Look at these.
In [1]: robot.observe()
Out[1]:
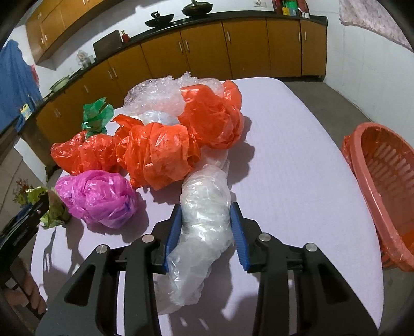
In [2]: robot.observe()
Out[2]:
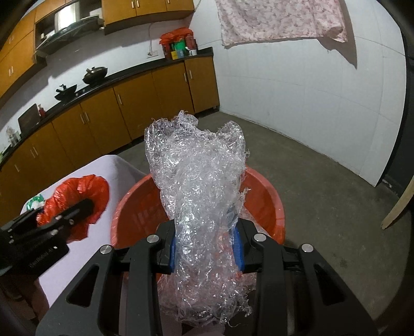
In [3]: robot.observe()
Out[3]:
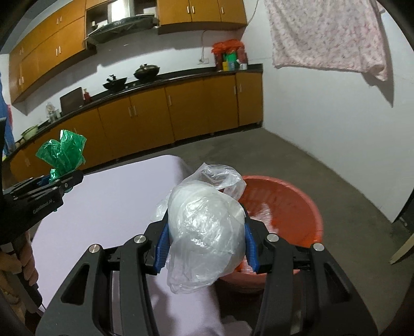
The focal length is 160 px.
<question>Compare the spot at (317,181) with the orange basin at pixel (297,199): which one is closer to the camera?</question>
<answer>orange basin at pixel (297,199)</answer>
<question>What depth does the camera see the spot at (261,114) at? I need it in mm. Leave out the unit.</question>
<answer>1911</answer>
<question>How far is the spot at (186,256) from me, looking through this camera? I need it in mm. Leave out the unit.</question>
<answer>83</answer>
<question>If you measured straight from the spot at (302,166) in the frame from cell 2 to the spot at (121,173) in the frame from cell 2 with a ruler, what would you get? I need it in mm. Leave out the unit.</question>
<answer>1050</answer>
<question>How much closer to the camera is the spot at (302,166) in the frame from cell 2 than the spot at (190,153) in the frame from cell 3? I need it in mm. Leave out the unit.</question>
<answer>696</answer>
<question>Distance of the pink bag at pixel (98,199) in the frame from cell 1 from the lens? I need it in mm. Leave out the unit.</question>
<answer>116</answer>
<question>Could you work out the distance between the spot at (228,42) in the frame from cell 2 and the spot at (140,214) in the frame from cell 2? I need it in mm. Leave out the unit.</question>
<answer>1667</answer>
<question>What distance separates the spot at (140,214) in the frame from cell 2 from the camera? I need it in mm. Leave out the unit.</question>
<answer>288</answer>
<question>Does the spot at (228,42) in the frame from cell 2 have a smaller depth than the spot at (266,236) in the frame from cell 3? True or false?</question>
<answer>False.</answer>
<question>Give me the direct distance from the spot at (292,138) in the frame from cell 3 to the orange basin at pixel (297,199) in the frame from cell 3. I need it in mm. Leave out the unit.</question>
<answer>1437</answer>
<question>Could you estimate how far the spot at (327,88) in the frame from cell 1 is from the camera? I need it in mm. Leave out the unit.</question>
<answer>1210</answer>
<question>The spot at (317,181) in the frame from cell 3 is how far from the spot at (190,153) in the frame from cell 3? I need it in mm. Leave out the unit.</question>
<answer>1233</answer>
